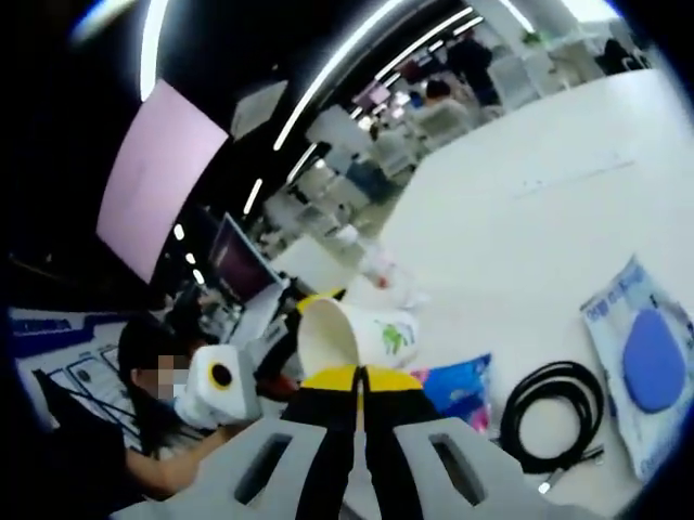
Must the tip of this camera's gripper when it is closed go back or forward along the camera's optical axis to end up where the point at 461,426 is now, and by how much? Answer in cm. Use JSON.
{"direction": "back", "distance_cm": 7.7}

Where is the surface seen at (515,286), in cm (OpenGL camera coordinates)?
(21.4, -3.0, -25.7)

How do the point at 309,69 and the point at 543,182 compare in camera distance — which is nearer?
the point at 543,182

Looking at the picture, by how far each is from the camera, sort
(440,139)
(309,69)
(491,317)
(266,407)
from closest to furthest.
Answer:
(266,407), (491,317), (440,139), (309,69)

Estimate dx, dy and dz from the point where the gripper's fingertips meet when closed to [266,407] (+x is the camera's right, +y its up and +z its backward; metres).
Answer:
(-0.096, -0.079, -0.044)

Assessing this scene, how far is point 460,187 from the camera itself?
0.551m

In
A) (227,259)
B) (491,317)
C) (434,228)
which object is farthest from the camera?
(227,259)

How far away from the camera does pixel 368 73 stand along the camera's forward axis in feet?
12.660

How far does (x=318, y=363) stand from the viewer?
0.545 ft

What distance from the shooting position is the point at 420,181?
32.38 inches

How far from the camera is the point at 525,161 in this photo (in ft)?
1.280

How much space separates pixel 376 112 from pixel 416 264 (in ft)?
11.111

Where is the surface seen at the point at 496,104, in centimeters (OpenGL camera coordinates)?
(125.5, 144.8, -141.1)

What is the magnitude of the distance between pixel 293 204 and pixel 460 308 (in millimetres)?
5503

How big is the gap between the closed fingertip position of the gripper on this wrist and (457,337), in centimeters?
20.5

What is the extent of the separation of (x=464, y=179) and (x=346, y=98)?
5384 mm

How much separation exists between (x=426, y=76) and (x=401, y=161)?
1.319 m

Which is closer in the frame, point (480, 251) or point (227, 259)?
point (480, 251)

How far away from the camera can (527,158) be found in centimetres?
38.9

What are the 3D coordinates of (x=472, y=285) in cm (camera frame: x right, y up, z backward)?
(17.8, -3.3, -32.4)

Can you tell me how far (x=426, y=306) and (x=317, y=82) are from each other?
4.355 meters

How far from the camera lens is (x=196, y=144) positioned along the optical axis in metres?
0.412

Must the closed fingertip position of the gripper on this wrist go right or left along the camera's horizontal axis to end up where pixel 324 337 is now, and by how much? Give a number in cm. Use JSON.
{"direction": "left", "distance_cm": 3.6}

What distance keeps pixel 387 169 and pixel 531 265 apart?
292.8 centimetres

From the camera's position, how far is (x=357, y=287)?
614 millimetres

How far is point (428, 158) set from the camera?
95.3 cm

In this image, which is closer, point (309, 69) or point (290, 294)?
point (290, 294)
